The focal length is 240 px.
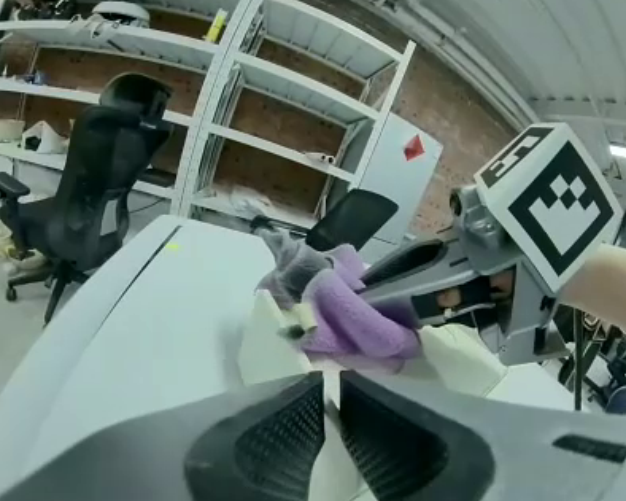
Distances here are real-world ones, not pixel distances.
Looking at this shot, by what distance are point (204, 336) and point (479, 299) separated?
0.251 m

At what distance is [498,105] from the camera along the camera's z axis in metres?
2.044

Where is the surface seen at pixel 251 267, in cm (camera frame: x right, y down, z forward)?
(-10.6, 3.0, 41.1)

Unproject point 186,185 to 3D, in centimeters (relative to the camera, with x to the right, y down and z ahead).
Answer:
(-74.3, -38.1, 132.0)

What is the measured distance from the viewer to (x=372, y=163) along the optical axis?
5.090ft

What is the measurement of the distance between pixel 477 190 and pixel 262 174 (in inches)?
80.01

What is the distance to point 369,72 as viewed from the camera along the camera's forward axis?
1651 millimetres

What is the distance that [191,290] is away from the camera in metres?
0.292

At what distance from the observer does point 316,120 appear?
1.908 metres

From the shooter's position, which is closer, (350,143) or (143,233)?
(143,233)

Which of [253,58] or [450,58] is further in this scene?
[450,58]

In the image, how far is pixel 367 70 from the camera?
64.50 inches

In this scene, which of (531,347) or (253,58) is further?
(253,58)

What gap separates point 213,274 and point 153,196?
1.996 metres

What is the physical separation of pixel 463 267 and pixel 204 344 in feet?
0.782

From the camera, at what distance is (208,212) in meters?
1.967

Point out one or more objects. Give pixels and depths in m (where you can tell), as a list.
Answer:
- cloth (353, 315): 0.167 m
- box (259, 336)

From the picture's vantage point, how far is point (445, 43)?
155.3cm
